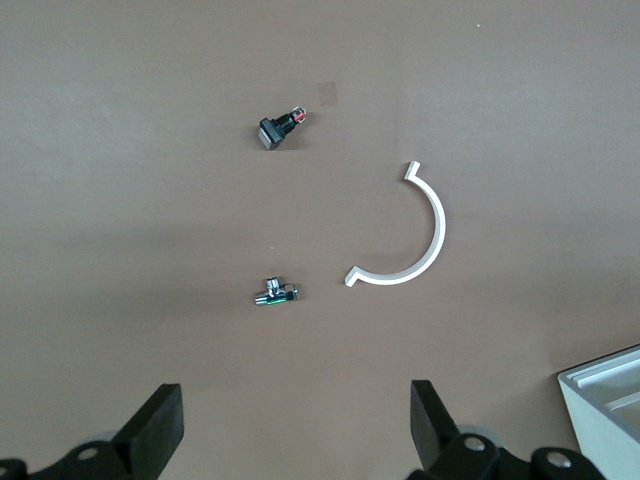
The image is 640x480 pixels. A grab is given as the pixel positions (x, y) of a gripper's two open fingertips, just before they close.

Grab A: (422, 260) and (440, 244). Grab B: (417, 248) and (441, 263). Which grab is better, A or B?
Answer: B

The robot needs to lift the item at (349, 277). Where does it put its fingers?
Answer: [[421, 247], [441, 257]]

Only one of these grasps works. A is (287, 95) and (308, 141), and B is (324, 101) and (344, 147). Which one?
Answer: A

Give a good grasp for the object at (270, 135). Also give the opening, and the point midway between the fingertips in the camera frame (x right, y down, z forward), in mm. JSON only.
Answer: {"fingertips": [[276, 111], [293, 145]], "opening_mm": 49, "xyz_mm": [-50, -153, 511]}

